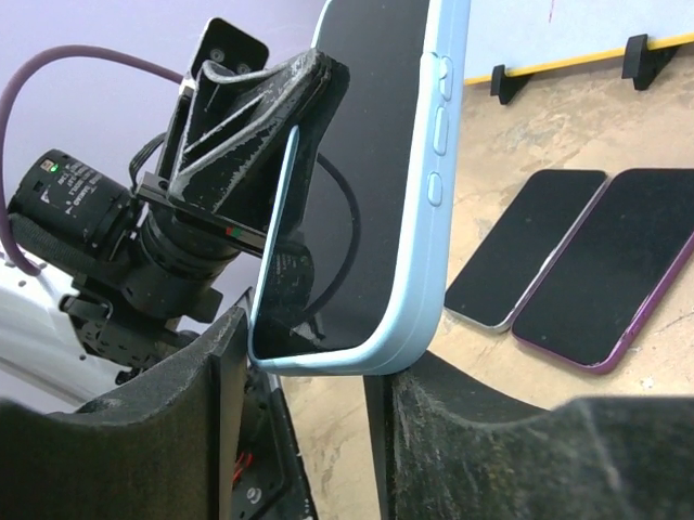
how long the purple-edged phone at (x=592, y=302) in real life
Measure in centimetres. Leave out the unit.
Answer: 14.5
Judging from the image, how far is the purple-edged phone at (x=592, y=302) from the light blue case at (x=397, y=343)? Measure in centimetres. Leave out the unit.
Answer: 25.3
